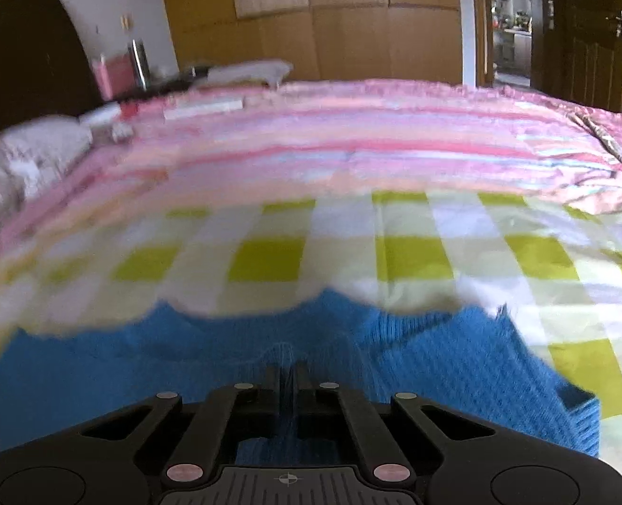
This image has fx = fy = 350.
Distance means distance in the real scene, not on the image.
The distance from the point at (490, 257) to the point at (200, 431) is 24.6 centimeters.
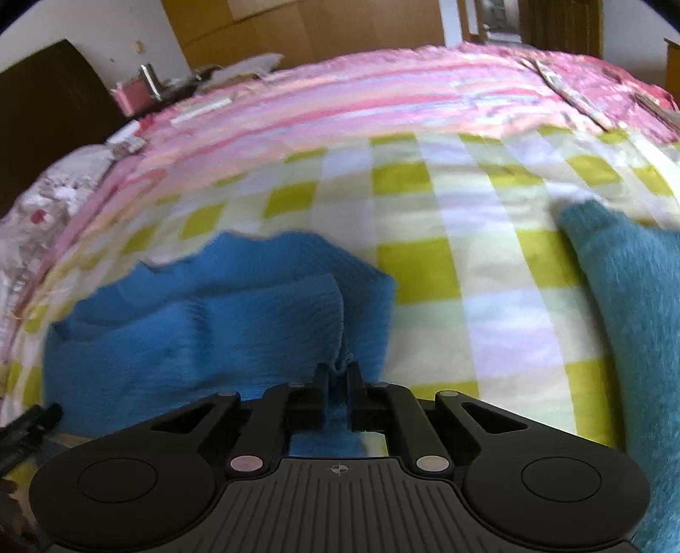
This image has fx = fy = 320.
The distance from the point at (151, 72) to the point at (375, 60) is 102.3 centimeters.
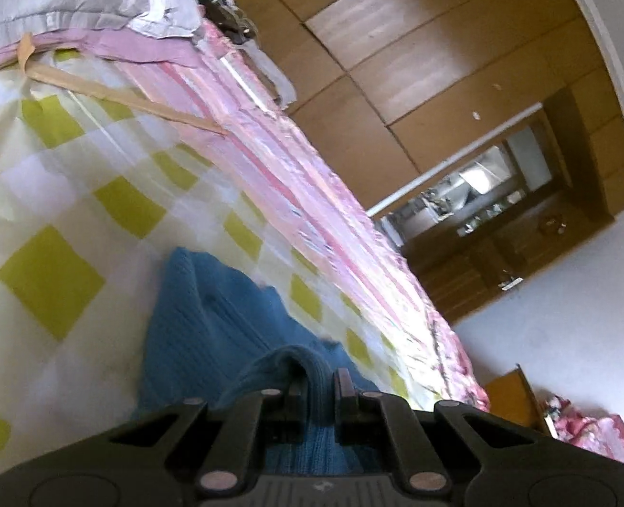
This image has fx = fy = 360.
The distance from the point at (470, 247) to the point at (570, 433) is 203.2 centimeters.
